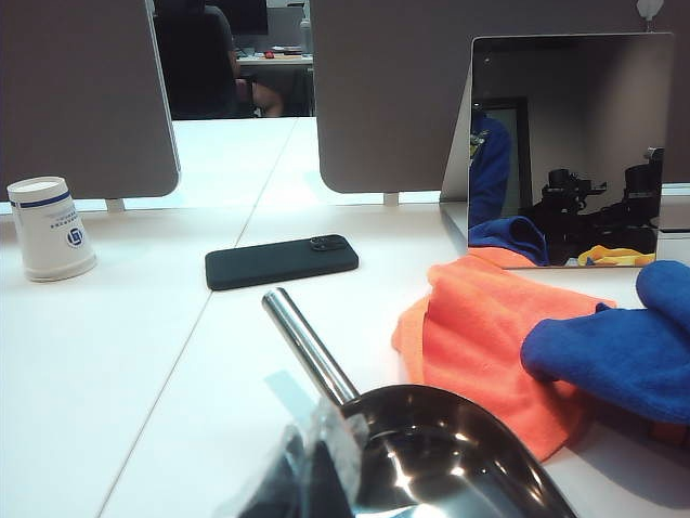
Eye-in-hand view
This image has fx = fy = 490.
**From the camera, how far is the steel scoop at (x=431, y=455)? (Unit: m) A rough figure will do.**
0.25 meters.

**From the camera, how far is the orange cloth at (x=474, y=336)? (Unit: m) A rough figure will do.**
0.37 meters.

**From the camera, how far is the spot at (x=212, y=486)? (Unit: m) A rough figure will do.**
0.29 meters.

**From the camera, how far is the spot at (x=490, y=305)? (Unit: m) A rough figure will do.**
0.38 meters.

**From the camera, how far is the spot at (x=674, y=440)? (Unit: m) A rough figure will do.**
0.30 meters.

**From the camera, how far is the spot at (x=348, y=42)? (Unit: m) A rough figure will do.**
0.61 meters.

